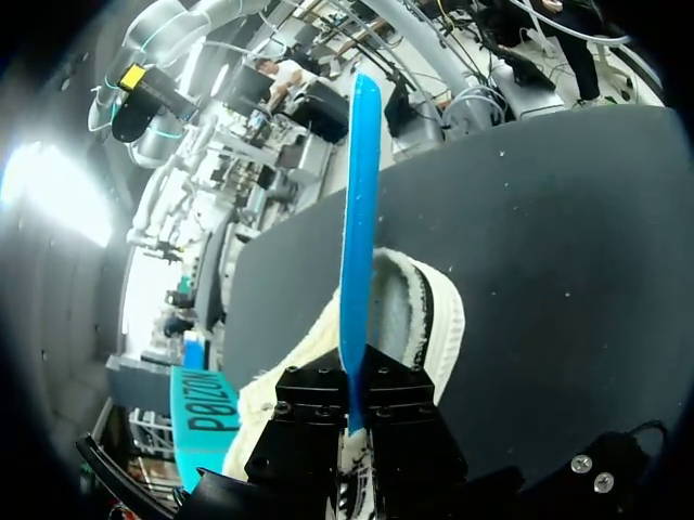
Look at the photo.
closer one? the spot at pixel [548, 259] / the spot at pixel [253, 328] -> spot at pixel [548, 259]
closer one? the spot at pixel [502, 365] / the spot at pixel [187, 336] -> spot at pixel [502, 365]
closer one? the spot at pixel [504, 207] / the spot at pixel [454, 228] -> spot at pixel [504, 207]
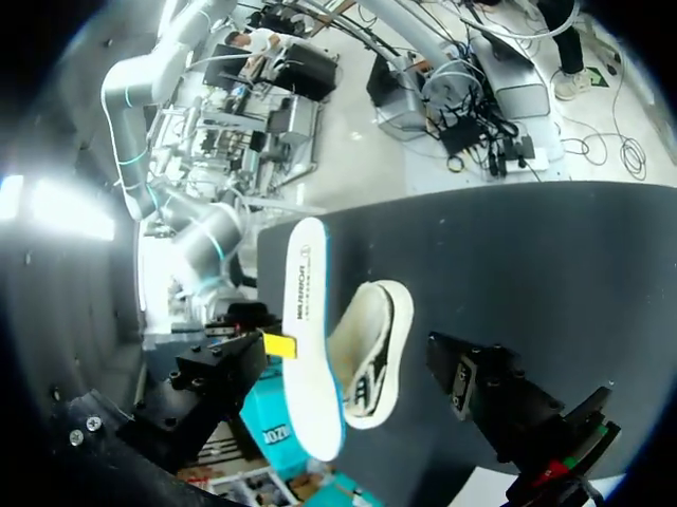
closer one? the spot at pixel [183, 156] / the spot at pixel [255, 345] -> spot at pixel [255, 345]
closer one? the spot at pixel [304, 130] / the spot at pixel [230, 332] -> spot at pixel [230, 332]
closer one? the spot at pixel [407, 374] / the spot at pixel [222, 181] -> spot at pixel [407, 374]
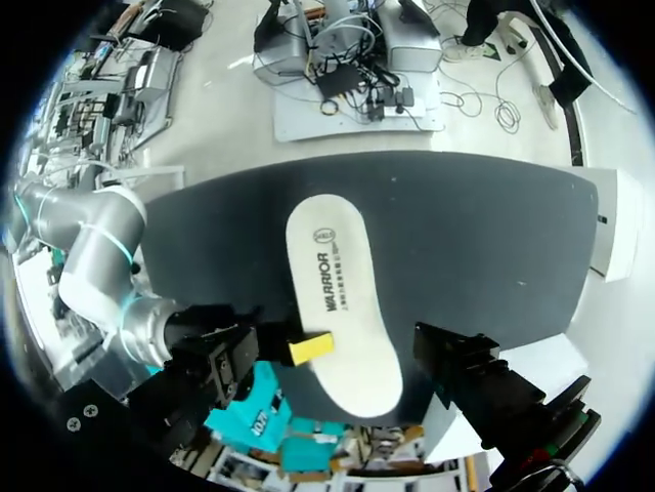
closer one? the spot at pixel [367, 269] / the spot at pixel [418, 186] -> spot at pixel [367, 269]
closer one? the spot at pixel [454, 270] / the spot at pixel [425, 402] -> spot at pixel [454, 270]
closer one? the spot at pixel [243, 304] / the spot at pixel [182, 162] -> spot at pixel [243, 304]
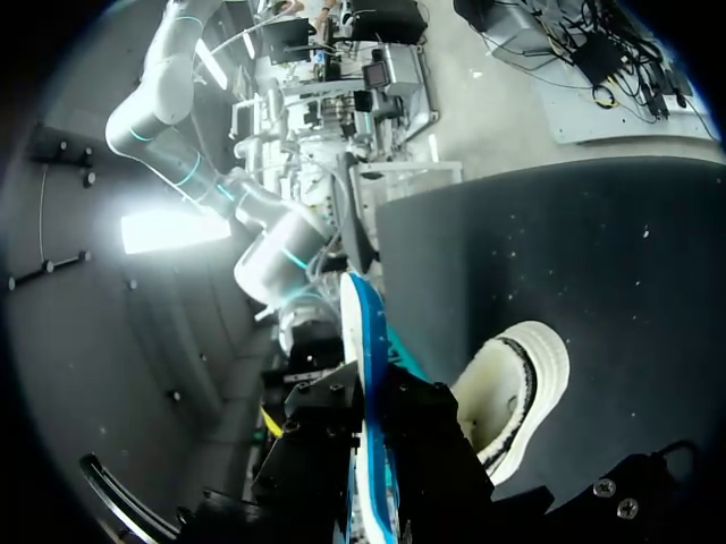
closer one? the spot at pixel [494, 108] / the spot at pixel [555, 197] -> spot at pixel [555, 197]
closer one? the spot at pixel [368, 222] / the spot at pixel [203, 268] -> spot at pixel [368, 222]
closer one? the spot at pixel [481, 154] / the spot at pixel [202, 237] -> spot at pixel [481, 154]
